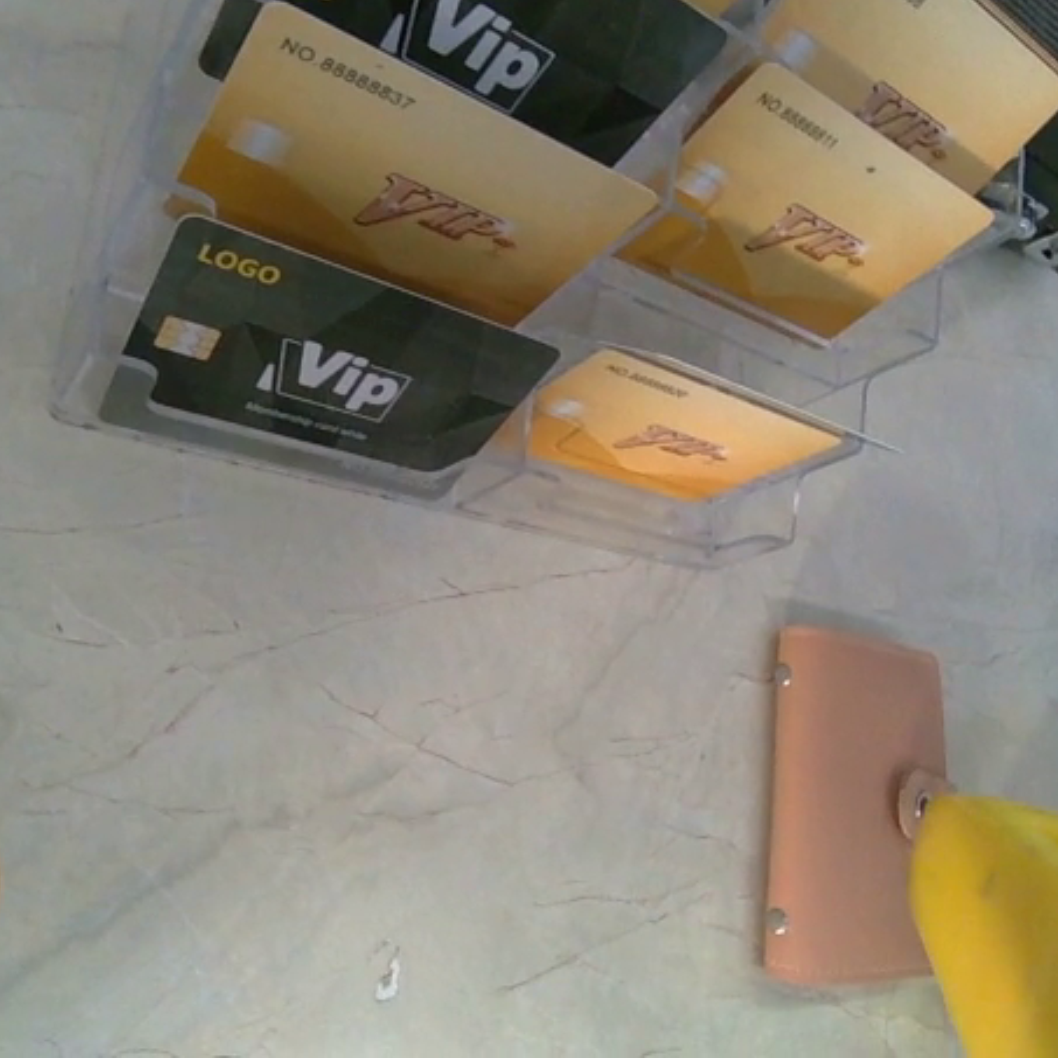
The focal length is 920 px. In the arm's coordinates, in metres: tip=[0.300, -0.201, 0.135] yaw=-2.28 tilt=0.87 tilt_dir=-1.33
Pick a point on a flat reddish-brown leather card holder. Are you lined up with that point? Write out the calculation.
Flat reddish-brown leather card holder: pixel (853, 804)
Where the gripper would land if lowered straight down: (122, 776)
Offset right in the image ≈ 0.217 m
Offset up in the image ≈ -0.018 m
Image right, in the arm's axes = (cos(yaw), sin(yaw)) = (cos(-2.28), sin(-2.28)) = (-0.651, -0.759)
Image up, in the arm's axes = (-sin(yaw), cos(yaw)) = (0.759, -0.651)
Move = offset right × image right + offset up × image up = 0.217 × (-0.651, -0.759) + (-0.018) × (0.759, -0.651) = (-0.155, -0.153) m
Target = tip + move = (0.300, -0.201) + (-0.155, -0.153) = (0.145, -0.354) m
Length of the move = √((-0.155)² + (-0.153)²) = 0.218 m
Lined up (within 0.02 m)? 0.218 ≥ 0.02, so no
